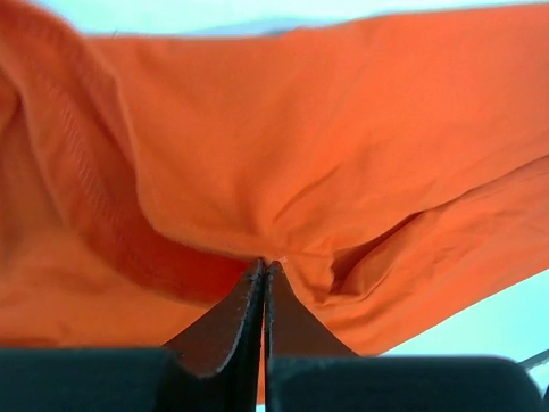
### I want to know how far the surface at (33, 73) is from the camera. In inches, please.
6.0

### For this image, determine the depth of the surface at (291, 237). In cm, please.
22.1

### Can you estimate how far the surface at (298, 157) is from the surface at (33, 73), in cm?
11.3

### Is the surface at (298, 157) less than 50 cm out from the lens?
Yes.

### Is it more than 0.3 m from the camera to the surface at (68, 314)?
No.

